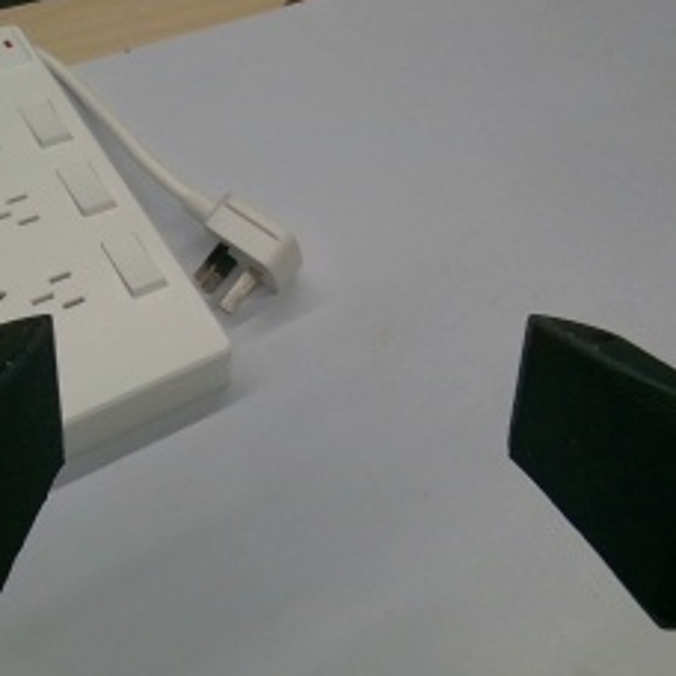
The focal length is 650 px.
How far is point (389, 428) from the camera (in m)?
0.241
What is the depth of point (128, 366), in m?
0.219
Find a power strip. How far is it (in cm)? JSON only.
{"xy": [25, 223], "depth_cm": 24.9}
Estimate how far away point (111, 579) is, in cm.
20.4
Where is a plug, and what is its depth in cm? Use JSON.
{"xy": [256, 244], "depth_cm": 24.2}
